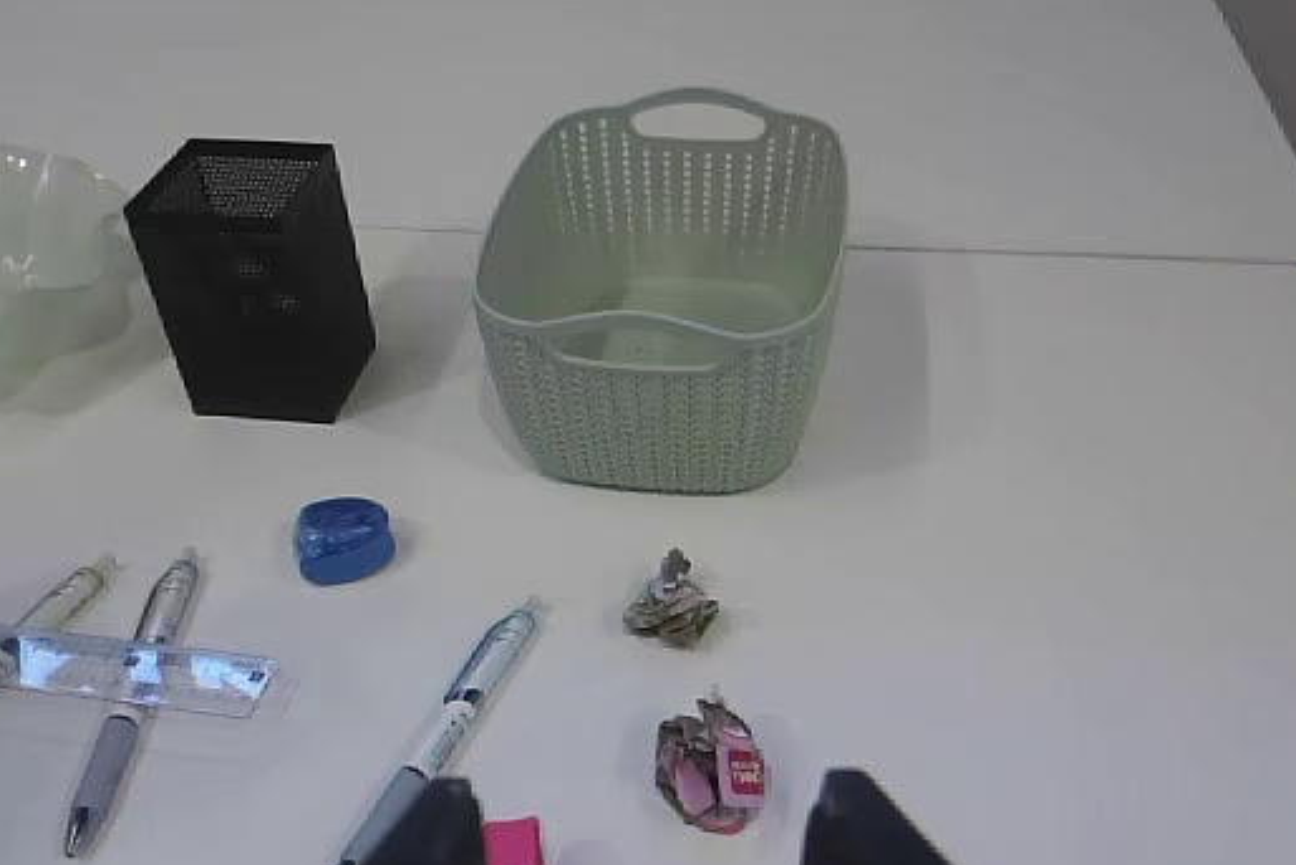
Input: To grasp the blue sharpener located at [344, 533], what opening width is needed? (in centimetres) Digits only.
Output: 3.9
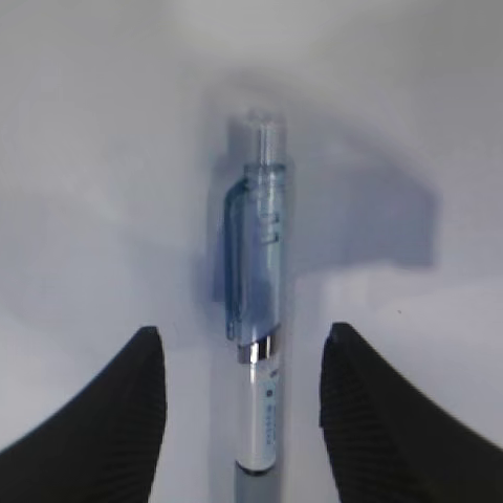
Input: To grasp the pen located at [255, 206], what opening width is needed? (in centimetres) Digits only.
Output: 1.6
